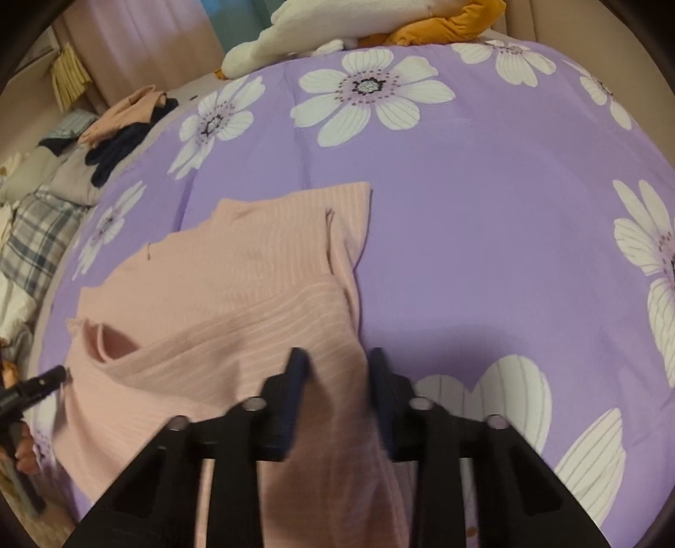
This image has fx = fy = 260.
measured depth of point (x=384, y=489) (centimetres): 8
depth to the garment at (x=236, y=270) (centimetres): 18
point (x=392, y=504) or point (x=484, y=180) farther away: point (x=484, y=180)
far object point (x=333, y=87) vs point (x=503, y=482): point (x=333, y=87)
